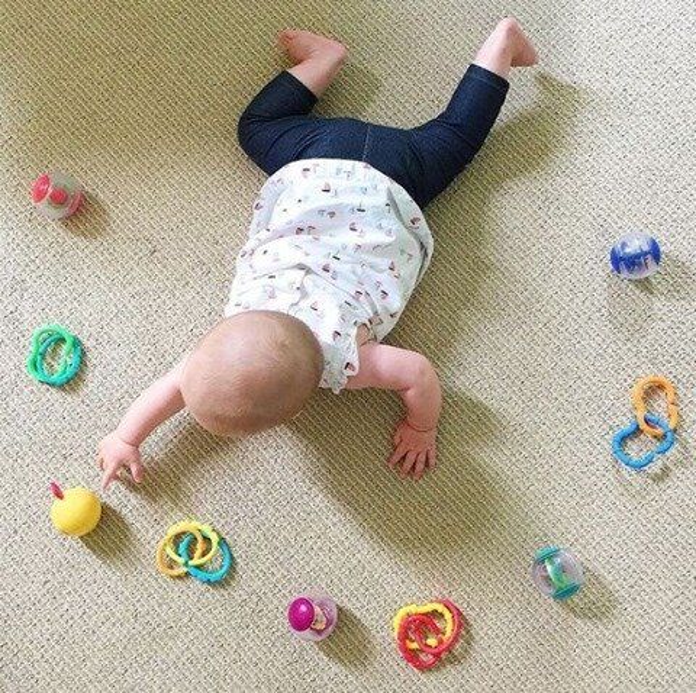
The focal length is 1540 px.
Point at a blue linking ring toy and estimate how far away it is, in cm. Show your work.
Pixel: (648, 455)
Edges: (615, 457), (672, 429)
Span in the image = sqrt((672 - 615)**2 + (457 - 429)**2) = 64 px
True span ~ 7.2 cm
Depth = focal length * true span / span in the image = 1540 * 7.2 / 64 = 173.2 cm
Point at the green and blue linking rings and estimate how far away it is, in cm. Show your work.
Pixel: (64, 358)
Edges: (51, 386), (57, 325)
Span in the image = sqrt((57 - 51)**2 + (386 - 325)**2) = 61 px
True span ~ 7.1 cm
Depth = focal length * true span / span in the image = 1540 * 7.1 / 61 = 179.2 cm
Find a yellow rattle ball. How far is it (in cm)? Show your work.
Pixel: (74, 511)
Edges: (51, 492), (94, 526)
Span in the image = sqrt((94 - 51)**2 + (526 - 492)**2) = 55 px
True span ~ 6.3 cm
Depth = focal length * true span / span in the image = 1540 * 6.3 / 55 = 176.4 cm
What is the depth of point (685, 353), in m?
1.76
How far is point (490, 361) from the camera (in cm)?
178.1
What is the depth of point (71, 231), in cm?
181.5
